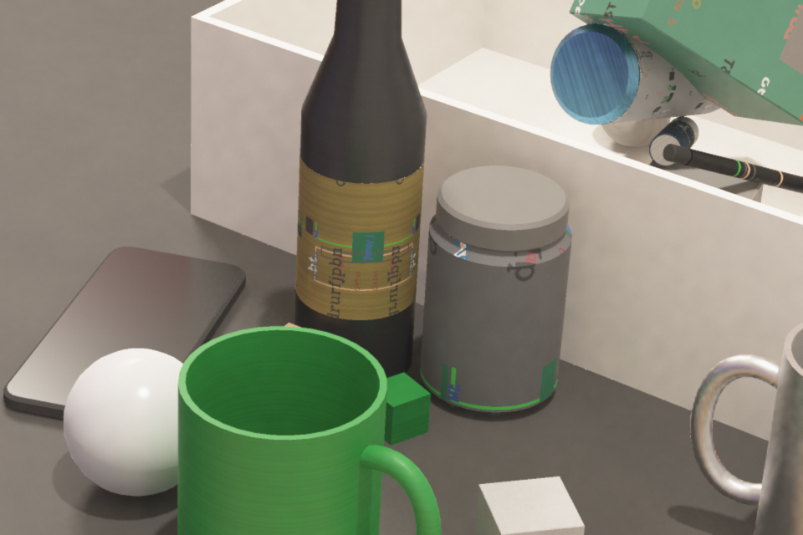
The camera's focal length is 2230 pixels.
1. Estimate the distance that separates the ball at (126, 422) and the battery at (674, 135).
Roughly 14.6 in.
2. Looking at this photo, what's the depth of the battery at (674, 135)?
Roughly 47.0 in.
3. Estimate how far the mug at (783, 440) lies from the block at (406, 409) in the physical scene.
Roughly 7.6 in.
